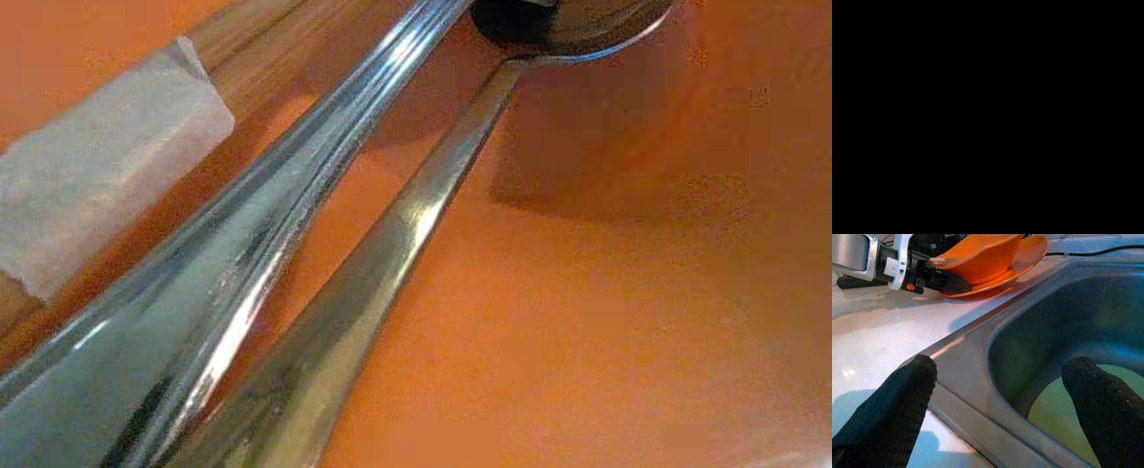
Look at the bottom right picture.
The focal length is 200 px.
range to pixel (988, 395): 151 millimetres
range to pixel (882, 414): 61 millimetres
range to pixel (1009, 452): 112 millimetres
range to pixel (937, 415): 143 millimetres
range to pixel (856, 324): 317 millimetres
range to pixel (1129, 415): 61 millimetres
